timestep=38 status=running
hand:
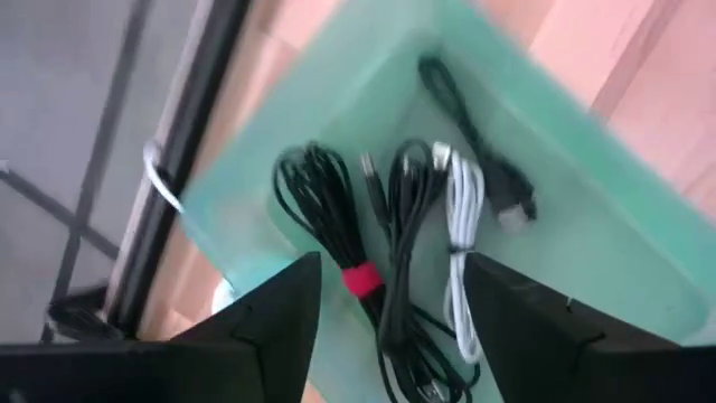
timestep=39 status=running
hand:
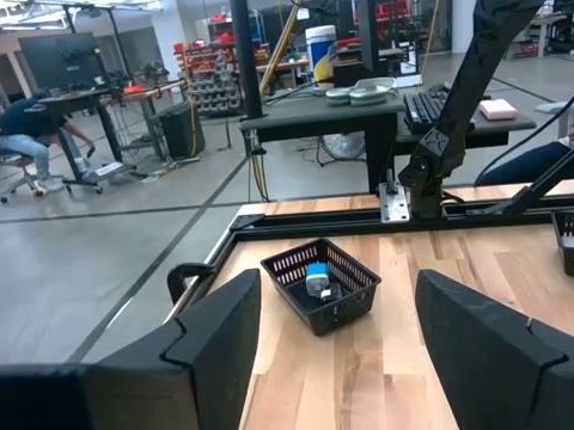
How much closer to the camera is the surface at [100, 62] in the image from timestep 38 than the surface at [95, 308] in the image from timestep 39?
106.9 centimeters

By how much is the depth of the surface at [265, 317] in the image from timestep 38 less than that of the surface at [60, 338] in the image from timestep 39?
201.2 centimeters

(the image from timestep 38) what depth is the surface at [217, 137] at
29.7 centimeters

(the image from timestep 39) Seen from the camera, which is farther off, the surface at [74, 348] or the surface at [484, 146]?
the surface at [74, 348]

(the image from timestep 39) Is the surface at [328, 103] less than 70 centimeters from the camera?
no

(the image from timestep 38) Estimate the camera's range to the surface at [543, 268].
22.9 centimeters

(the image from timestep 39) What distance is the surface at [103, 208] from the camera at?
384.0 centimeters

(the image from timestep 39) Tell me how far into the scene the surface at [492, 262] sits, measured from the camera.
58.7 centimeters

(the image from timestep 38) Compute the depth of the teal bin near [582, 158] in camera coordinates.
21.6 centimeters

